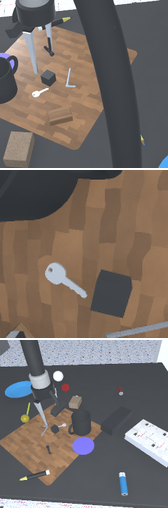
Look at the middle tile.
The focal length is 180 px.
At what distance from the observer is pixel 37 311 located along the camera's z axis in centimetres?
17.3

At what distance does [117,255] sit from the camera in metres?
0.147

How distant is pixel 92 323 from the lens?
0.535 feet

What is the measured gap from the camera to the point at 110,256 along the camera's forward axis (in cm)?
14.8

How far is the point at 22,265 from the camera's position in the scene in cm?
16.7

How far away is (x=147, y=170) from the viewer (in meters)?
0.129

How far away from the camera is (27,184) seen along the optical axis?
0.265 feet
